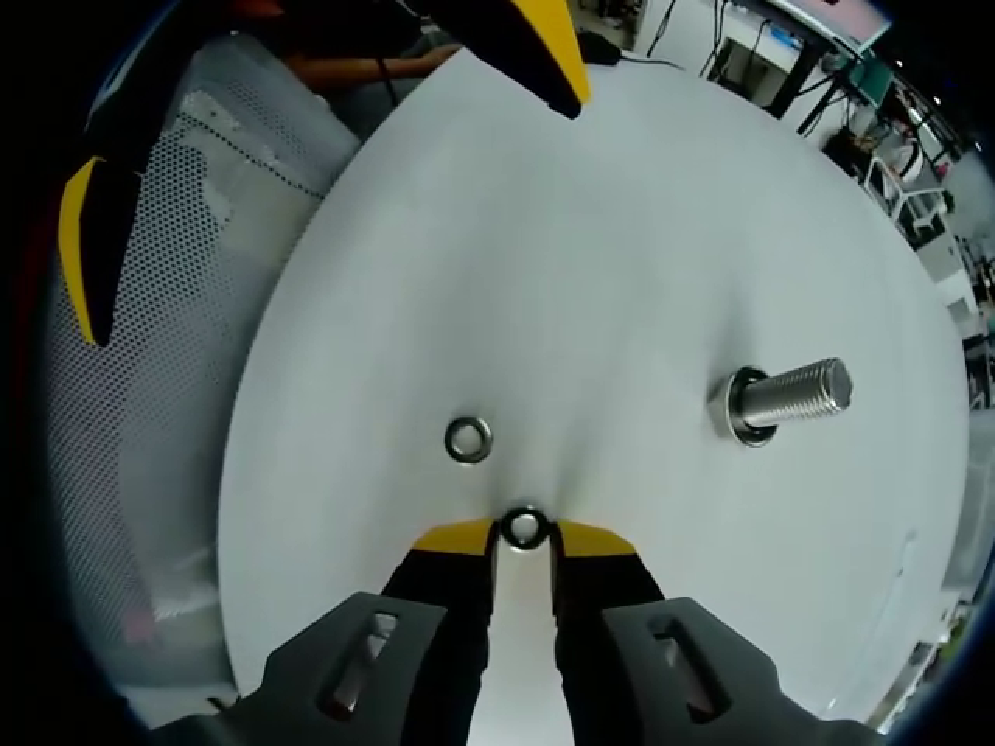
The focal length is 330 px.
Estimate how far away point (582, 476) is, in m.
0.12
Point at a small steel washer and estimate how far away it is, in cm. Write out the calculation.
Location: (468, 457)
Edge pixels: (445, 440), (492, 440)
Size in the image = 492 - 445 = 47 px
Physical size ~ 1.8 cm
Distance = focal length * physical size / size in the image = 330 * 1.8 / 47 = 12.6 cm
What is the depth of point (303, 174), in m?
0.15
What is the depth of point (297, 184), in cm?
14.6
